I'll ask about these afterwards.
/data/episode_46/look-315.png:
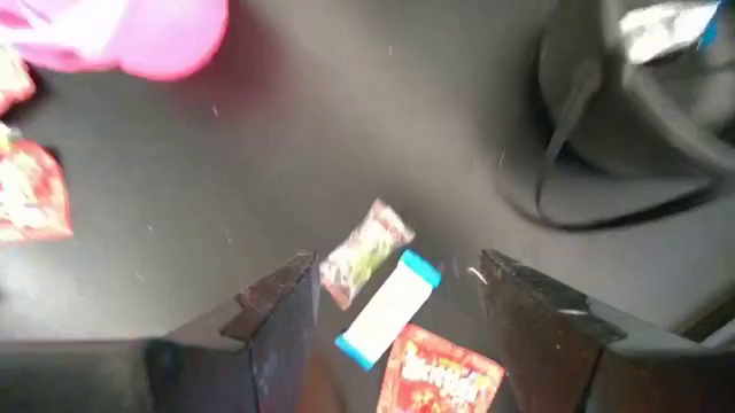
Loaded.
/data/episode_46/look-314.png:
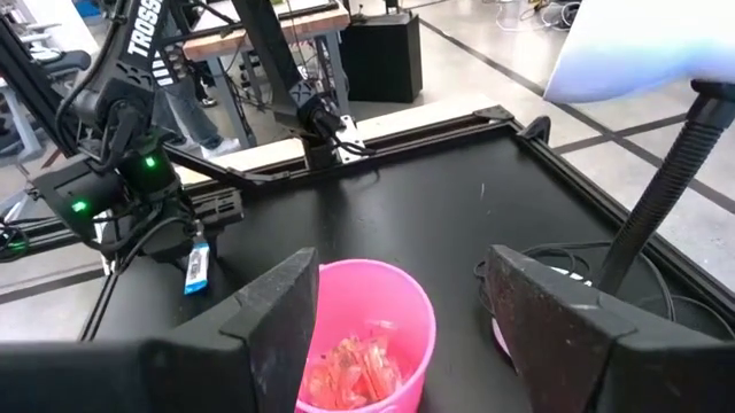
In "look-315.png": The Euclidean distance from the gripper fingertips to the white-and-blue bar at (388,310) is one hundred eighty millimetres.
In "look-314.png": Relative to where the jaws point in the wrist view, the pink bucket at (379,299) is one hundred seventy millimetres down.
